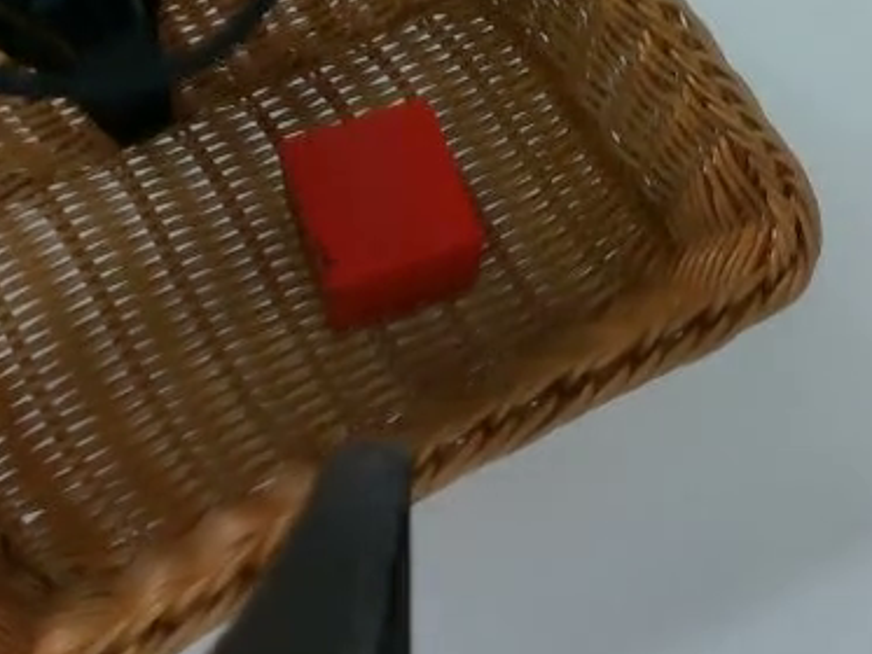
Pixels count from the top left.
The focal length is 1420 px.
The estimated depth of the basket from the camera is 51 cm.
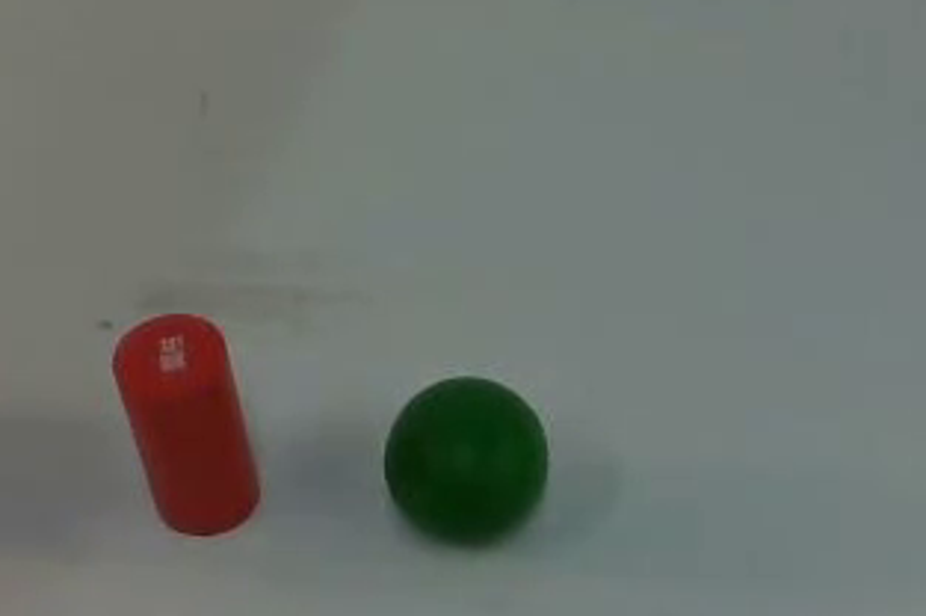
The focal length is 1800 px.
The estimated depth of the red cylinder from the camera is 45 cm.
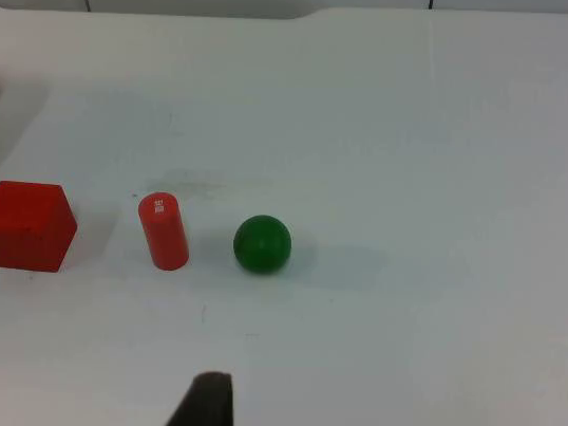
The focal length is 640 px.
The estimated depth of the cube from the camera is 46 cm.
